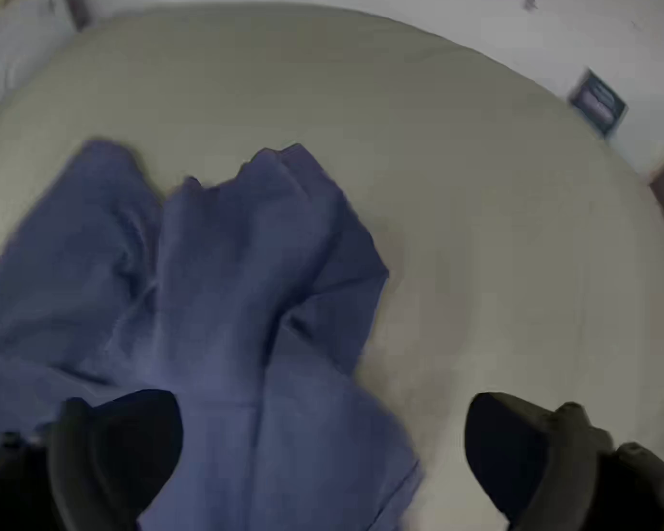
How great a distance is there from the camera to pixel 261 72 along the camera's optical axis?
0.248 m

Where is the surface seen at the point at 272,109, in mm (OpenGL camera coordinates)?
(-55, 146, -226)

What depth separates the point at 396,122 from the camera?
240 mm

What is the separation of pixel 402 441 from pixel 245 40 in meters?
0.473

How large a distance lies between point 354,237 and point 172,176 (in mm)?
153

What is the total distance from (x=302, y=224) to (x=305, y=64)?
0.225 m

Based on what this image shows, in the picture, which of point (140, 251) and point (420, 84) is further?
point (420, 84)

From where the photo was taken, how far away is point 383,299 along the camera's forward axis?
177 millimetres

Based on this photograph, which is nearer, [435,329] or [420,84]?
[435,329]

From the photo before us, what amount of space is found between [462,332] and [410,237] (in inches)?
3.12

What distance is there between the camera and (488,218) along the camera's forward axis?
0.214 m

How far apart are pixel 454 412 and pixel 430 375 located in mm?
34

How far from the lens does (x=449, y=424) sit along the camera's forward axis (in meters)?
0.155

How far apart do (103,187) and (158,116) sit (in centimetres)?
9.1

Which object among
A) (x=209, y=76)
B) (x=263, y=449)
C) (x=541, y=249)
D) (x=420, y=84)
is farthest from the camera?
(x=420, y=84)

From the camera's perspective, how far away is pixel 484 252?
0.661 feet

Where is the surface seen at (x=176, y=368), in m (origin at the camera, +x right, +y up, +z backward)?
(-0.103, -0.068, -0.154)

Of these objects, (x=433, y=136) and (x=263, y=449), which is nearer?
(x=263, y=449)

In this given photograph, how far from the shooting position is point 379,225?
195mm

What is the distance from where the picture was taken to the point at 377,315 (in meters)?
0.173

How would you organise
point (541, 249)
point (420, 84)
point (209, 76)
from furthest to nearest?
point (420, 84)
point (209, 76)
point (541, 249)

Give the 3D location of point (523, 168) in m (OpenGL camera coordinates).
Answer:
(0.219, 0.110, -0.249)

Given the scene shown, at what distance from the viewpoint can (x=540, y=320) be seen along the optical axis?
189 millimetres
